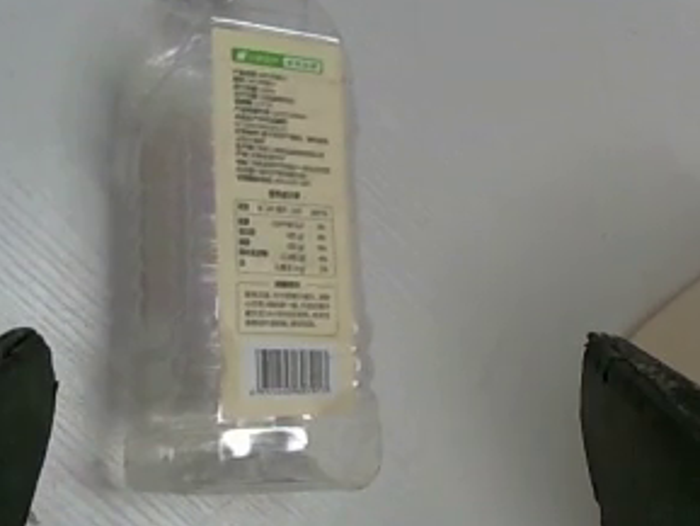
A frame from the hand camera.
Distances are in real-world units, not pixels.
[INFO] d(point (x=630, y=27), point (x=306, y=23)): 0.264 m.
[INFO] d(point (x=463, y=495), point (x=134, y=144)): 0.216 m.
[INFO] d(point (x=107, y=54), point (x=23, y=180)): 0.067 m.
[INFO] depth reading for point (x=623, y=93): 0.534 m.
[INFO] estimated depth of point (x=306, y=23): 0.358 m.
